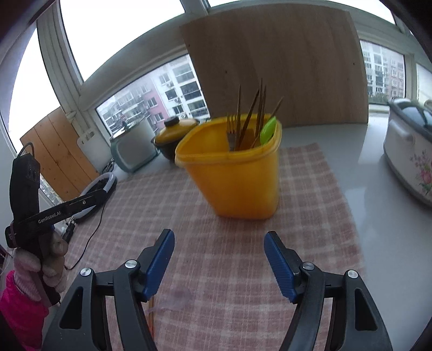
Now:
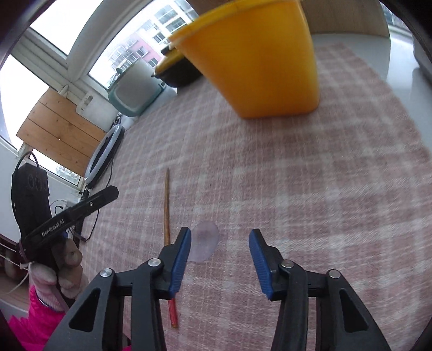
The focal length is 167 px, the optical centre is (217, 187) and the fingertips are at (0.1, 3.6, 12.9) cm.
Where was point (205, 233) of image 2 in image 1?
[181, 292]
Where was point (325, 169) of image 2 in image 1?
[265, 263]
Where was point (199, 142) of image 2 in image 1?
[183, 226]
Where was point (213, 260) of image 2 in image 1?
[184, 310]
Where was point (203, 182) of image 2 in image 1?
[183, 258]
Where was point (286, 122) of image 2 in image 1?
[247, 226]
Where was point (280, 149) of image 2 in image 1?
[238, 246]
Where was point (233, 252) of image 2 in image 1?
[198, 307]
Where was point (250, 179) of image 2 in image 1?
[215, 263]
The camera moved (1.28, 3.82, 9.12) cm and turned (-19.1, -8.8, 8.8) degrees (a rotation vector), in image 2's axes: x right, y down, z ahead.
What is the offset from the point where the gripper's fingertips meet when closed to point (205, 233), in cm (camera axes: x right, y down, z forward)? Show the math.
Same point in image 1: (181, 292)
Lens distortion: too large to triangulate
Depth by eye ≈ 17.0 cm
Right of the camera = (x - centre x) × depth / focal length = (205 - 217) × 17.0 / 167 = -1.2 cm
Down from the camera = (y - centre y) × depth / focal length = (233 - 187) × 17.0 / 167 = 4.7 cm
From the fingertips = (right, down, depth) - fingertips = (-1.2, 4.7, 17.0) - (0.1, 3.6, 12.9) = (-1.3, 1.1, 4.1) cm
Is that point where the fingertips would close? no
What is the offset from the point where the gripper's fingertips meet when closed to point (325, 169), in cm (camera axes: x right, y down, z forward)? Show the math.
Same point in image 1: (265, 263)
Lens distortion: too large to triangulate
Depth by eye ≈ 12.9 cm
Right of the camera ≈ 10.0 cm
Down from the camera ≈ -1.7 cm
From the fingertips = (right, down, depth) - fingertips = (10.0, -1.7, 12.9) - (0.1, 3.6, 12.9) = (9.9, -5.3, 0.0) cm
Is that point where the fingertips would close? no
